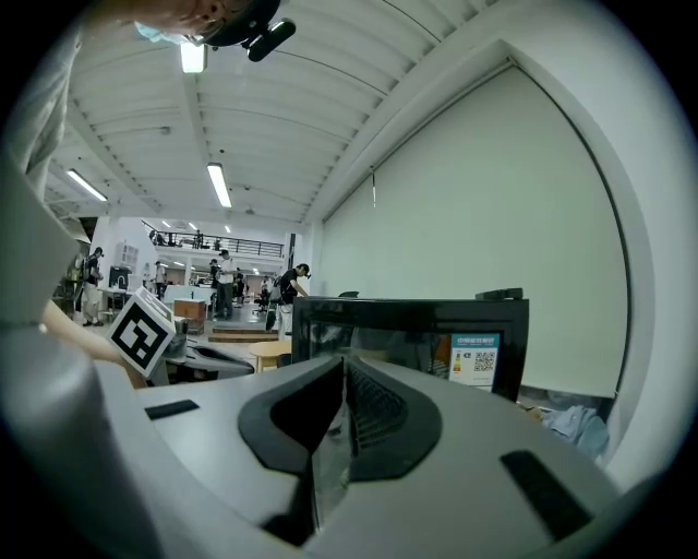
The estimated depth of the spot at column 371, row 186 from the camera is 183.3 cm.
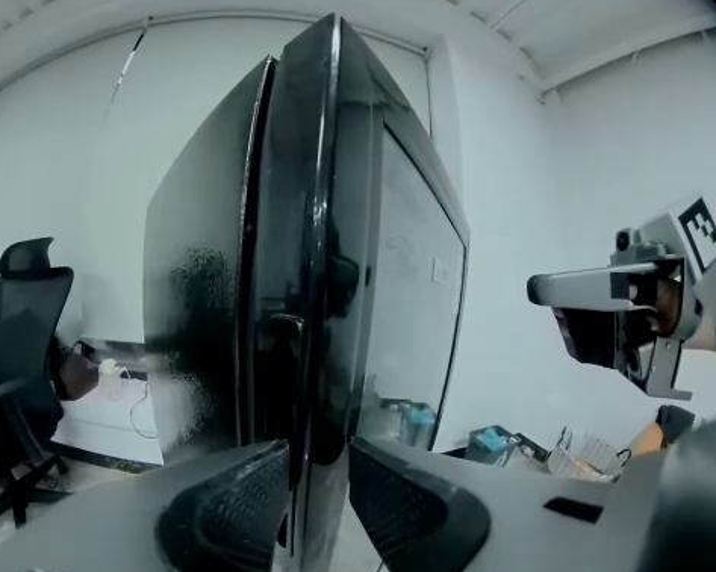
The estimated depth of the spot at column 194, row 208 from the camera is 11.9 cm.
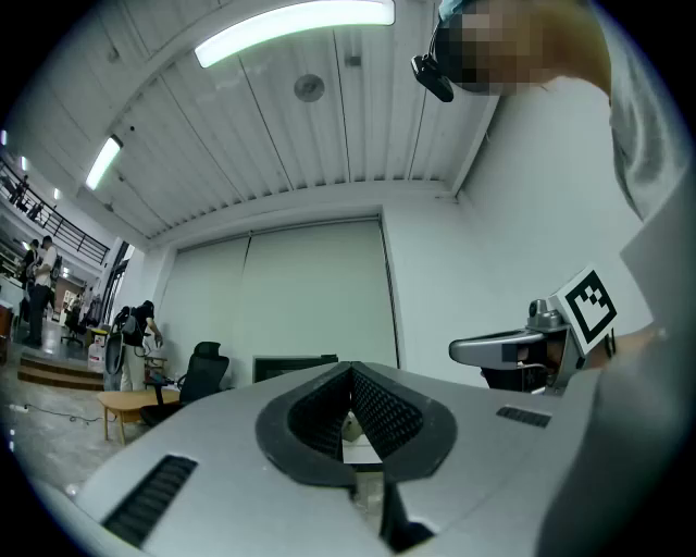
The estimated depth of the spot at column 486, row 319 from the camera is 122.7 cm.
